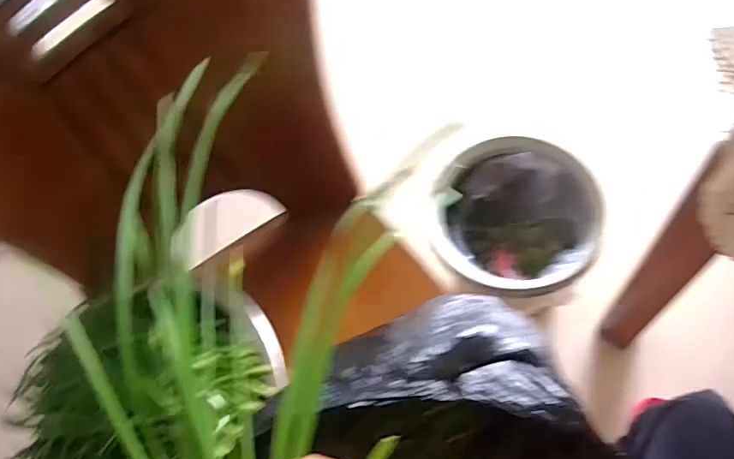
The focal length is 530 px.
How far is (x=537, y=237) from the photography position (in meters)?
0.893

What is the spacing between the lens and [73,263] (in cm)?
53.6

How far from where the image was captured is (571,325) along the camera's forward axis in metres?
0.922

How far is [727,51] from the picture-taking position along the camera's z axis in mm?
325

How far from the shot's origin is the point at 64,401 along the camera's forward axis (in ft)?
1.663

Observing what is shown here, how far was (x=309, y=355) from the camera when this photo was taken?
9.99 inches
